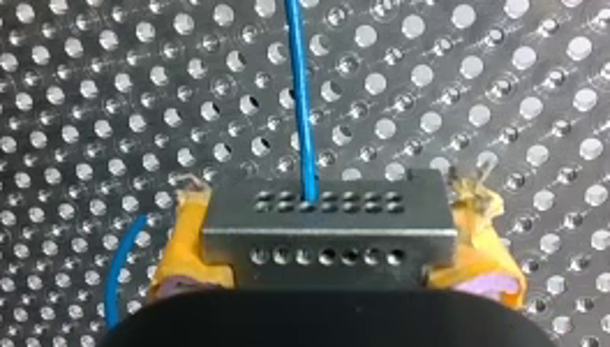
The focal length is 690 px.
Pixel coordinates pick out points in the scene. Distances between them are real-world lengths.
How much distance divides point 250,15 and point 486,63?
0.10m

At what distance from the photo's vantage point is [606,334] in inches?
11.80

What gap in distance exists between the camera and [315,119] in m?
0.31

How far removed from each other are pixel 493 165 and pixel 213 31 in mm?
134

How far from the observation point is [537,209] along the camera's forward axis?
0.948 feet

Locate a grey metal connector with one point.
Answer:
[324, 223]

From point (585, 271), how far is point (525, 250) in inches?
1.02

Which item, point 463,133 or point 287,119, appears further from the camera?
point 287,119

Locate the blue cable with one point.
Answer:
(294, 31)

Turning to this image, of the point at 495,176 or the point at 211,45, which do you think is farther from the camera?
the point at 211,45

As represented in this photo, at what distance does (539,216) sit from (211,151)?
0.498 ft

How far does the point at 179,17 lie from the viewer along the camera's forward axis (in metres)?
0.31

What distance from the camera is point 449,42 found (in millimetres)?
277

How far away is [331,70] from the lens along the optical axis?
0.30 meters

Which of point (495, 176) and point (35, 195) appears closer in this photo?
point (495, 176)

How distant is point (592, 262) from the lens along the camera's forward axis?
0.950 feet

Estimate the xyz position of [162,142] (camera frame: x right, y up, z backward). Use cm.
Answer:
(-6.9, 1.5, -34.0)

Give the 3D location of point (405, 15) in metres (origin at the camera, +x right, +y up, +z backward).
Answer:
(0.040, 0.063, -0.277)

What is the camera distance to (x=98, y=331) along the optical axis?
0.40m
